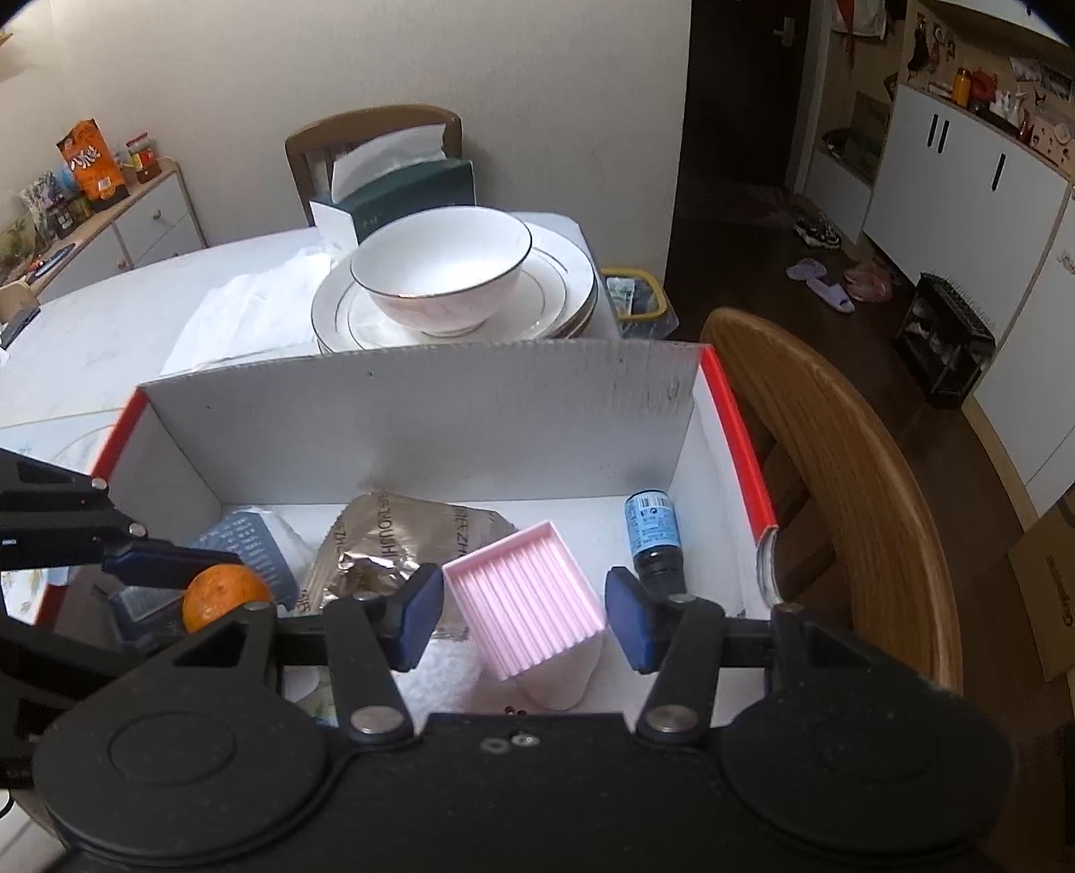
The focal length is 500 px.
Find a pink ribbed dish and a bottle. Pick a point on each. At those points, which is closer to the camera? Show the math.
Pink ribbed dish: pixel (524, 595), depth ≈ 15.4 cm
Bottle: pixel (647, 510), depth ≈ 24.4 cm
Comparison: 15.4 < 24.4
Answer: pink ribbed dish
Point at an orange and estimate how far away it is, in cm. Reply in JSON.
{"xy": [218, 589], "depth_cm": 14.9}
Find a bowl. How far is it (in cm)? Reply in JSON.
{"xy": [438, 270], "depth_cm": 33.0}
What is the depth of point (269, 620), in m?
0.081
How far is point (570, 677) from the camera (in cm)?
21.0
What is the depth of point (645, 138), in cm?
98.4
